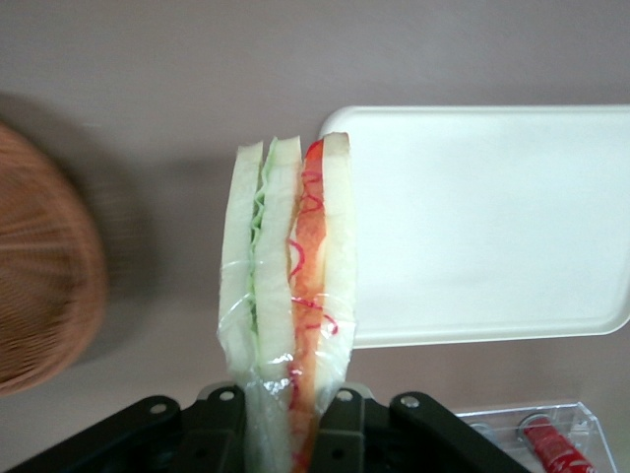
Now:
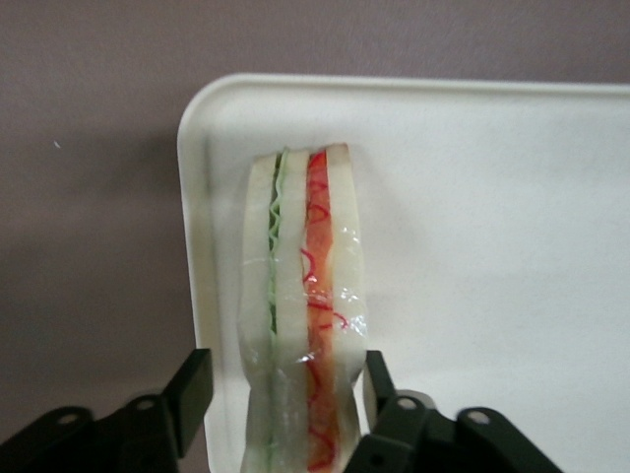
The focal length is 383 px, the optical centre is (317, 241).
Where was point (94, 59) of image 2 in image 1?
[276, 98]
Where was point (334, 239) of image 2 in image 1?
moved
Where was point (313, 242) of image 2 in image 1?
moved
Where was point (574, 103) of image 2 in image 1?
[512, 112]
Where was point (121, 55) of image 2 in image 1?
[290, 95]
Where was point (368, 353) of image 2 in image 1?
on the gripper
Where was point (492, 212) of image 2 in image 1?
[474, 169]
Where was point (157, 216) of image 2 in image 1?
hidden
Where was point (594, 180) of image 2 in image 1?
[524, 150]
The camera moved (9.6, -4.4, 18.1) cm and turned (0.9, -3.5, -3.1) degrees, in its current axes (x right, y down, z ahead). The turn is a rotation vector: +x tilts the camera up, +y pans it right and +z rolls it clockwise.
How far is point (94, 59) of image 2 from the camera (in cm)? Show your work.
Same point in image 1: (276, 98)
Lens distortion: small
Without the rotation = (276, 98) rotated by (-0.9, 3.5, 3.1) degrees = (307, 104)
Disparity in x = 307 - 94 = 213 px
Pixels from centre = 307 - 317 = -10 px
Depth = (focal length * move right - pixels from centre * move ahead) / disparity = (383 * 9.6 - (-10) * 18.1) / 213 = (3676.8 - (-181)) / 213 = 3857.8 / 213 = 18.1 cm
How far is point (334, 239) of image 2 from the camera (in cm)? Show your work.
Same point in image 1: it moved, so can't triangulate
Depth ~ 15.0 cm
